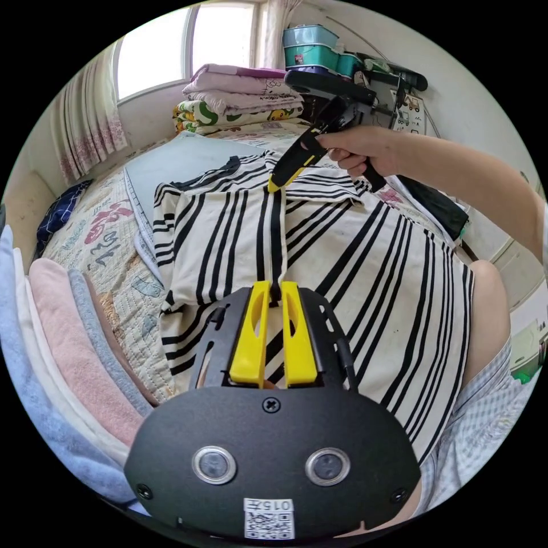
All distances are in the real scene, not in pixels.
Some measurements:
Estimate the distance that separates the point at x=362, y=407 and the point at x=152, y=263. Approximately 35.0 centimetres.
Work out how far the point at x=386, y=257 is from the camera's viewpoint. Approximately 26.3 centimetres.
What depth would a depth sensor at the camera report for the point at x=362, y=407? Approximately 4.2 centimetres.
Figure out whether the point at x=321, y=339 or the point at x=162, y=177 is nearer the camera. The point at x=321, y=339.
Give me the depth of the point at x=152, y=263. Approximately 25.3 centimetres.
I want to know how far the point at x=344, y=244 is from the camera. Approximately 27.0 centimetres.
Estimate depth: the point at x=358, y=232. Approximately 28.9 centimetres.
